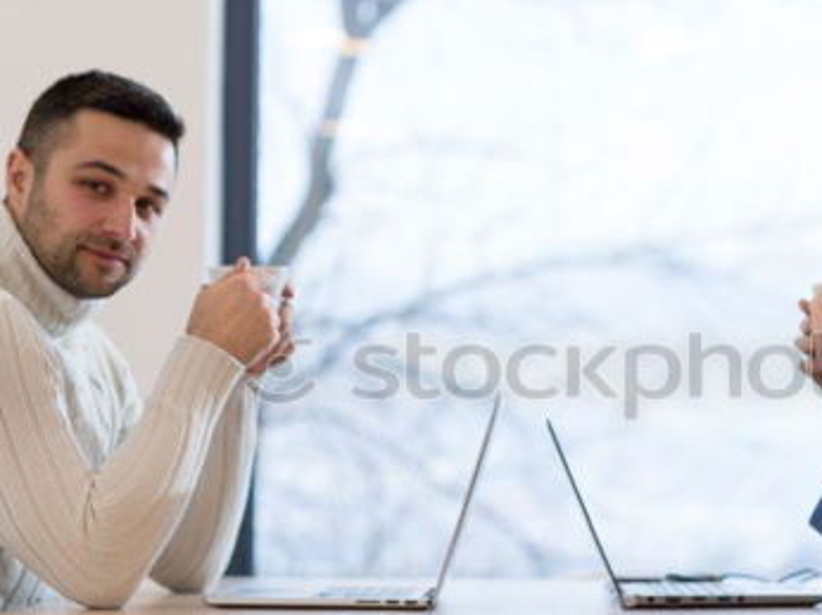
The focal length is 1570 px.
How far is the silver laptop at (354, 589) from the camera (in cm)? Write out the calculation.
Edges: (205, 601), (503, 402)
Physical span ≈ 37.3 cm
Apparent span = √((503 − 205)² + (601 − 402)²) = 358 px
Distance = focal length × physical span / apparent span = 1570 × 37.3 / 358 = 163.6 cm
